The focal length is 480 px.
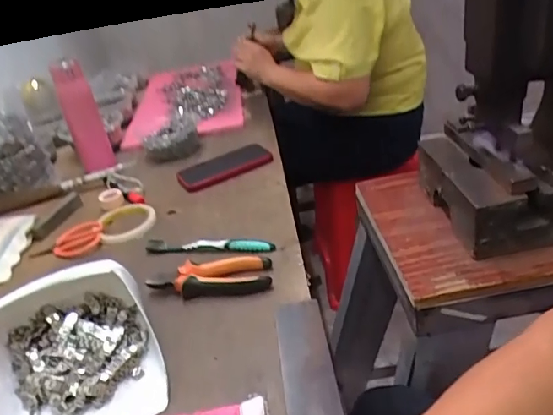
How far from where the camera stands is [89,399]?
1.520 ft

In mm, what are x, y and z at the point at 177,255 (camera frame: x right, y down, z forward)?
(-139, 68, 679)

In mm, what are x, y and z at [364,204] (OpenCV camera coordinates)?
(138, -4, 758)

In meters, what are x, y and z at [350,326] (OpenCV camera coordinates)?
(0.159, 0.255, 1.035)

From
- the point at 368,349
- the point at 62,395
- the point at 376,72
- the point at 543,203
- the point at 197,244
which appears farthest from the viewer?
the point at 376,72

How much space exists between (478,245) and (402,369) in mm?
207

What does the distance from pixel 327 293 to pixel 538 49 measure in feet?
3.696

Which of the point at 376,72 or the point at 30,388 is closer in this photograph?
the point at 30,388

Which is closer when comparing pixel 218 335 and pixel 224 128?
pixel 218 335

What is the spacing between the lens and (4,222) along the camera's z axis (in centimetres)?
76.7

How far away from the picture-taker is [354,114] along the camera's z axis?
4.136 feet

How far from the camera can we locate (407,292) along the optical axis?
0.587 meters

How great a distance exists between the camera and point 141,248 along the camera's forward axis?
0.715m

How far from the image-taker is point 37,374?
0.473 m

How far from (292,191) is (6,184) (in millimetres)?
1148

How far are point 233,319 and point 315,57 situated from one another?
78.6cm

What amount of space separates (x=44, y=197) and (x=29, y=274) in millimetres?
242

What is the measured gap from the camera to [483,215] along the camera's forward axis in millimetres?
581

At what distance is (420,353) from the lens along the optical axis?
0.613 metres

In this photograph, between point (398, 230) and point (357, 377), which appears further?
point (357, 377)

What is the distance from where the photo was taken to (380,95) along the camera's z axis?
47.78 inches

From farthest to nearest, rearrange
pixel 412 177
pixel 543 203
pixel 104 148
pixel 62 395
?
pixel 104 148
pixel 412 177
pixel 543 203
pixel 62 395

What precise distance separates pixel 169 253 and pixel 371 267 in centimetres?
40.6
